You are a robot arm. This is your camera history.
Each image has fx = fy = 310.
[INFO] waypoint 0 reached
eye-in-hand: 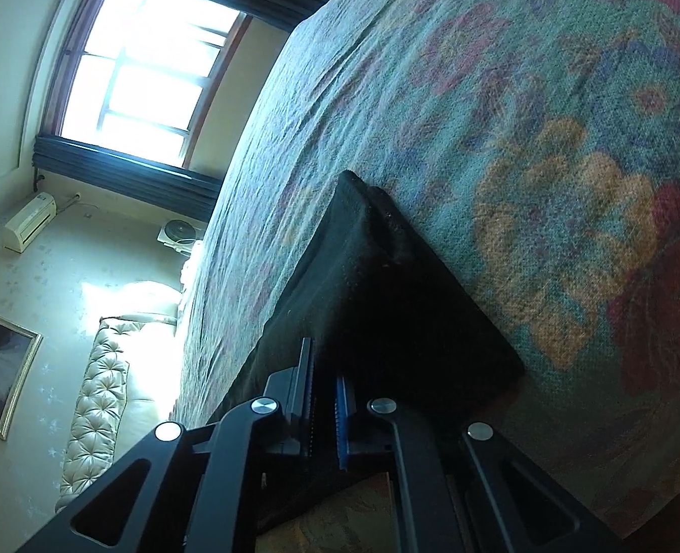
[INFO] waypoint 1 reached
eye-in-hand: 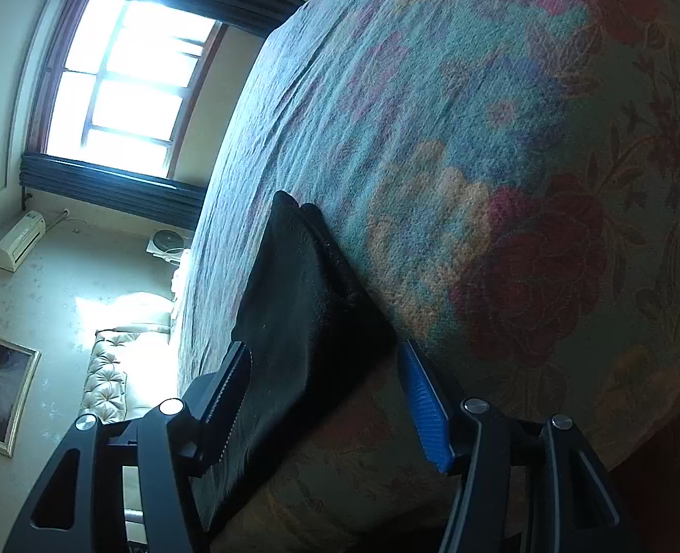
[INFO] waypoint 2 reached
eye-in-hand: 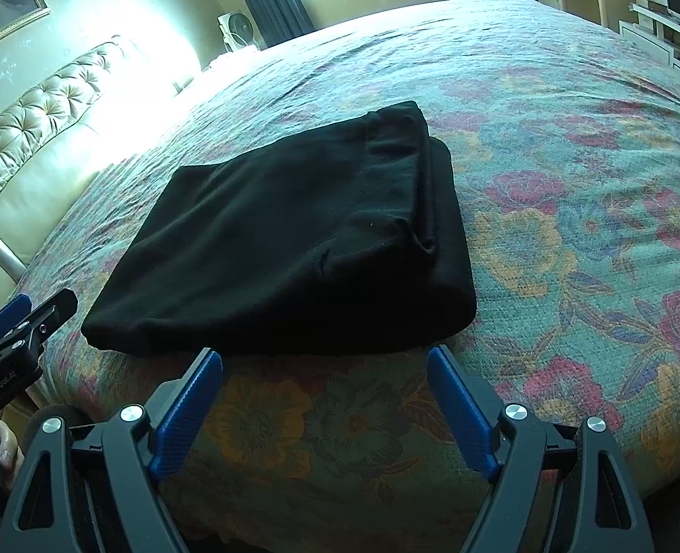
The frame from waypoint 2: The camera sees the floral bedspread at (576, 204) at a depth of 7.1 inches.
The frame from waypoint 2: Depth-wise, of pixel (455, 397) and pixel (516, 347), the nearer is pixel (455, 397).
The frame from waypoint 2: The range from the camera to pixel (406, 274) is 5.5 inches.
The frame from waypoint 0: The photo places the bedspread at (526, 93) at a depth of 3.8 inches.
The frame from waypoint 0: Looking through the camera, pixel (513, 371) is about 3.4 inches away.
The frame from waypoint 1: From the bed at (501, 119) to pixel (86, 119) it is 150.0 inches.
